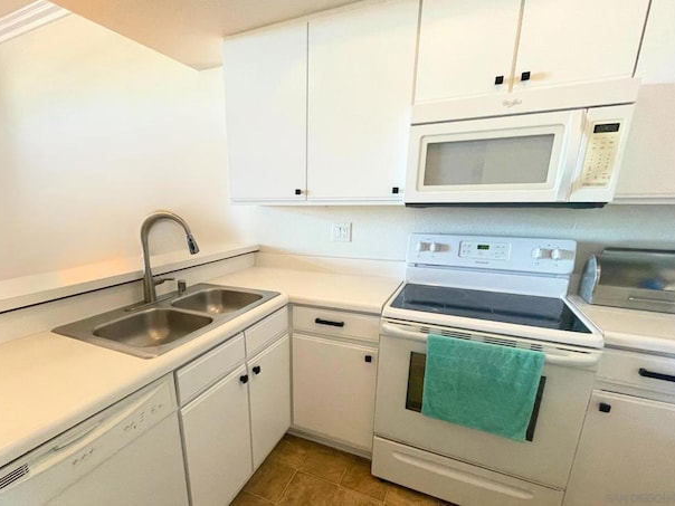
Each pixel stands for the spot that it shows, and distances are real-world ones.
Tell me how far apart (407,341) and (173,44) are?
2.00 metres

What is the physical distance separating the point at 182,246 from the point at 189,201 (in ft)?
1.24

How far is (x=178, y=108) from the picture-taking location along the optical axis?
2.15 metres

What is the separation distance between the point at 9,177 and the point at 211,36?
7.42 ft

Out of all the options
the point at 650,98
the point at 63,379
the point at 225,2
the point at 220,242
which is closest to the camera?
the point at 63,379

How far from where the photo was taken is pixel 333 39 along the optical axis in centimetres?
135

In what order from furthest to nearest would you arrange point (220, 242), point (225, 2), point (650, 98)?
1. point (220, 242)
2. point (225, 2)
3. point (650, 98)

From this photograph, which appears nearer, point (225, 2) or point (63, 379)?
point (63, 379)

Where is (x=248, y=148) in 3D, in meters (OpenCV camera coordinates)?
(-0.51, -0.60, 1.62)

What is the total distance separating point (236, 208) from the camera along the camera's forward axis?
213 cm

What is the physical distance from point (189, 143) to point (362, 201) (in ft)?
5.11

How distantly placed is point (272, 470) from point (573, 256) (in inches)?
72.2

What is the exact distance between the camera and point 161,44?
1.56 m

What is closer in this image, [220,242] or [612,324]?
[612,324]

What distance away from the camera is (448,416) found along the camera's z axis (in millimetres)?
1163

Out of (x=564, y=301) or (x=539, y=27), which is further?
(x=564, y=301)

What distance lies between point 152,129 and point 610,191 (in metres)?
2.85

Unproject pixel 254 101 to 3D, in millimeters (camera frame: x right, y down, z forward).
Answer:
(-460, -836, 1557)

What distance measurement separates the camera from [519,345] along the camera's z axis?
3.46ft

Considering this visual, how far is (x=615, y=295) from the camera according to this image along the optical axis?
1.28 meters

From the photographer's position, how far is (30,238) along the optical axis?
2.33 meters

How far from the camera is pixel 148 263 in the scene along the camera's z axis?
126 cm

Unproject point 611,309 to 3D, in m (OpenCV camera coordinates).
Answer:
(1.19, 0.25, 1.25)
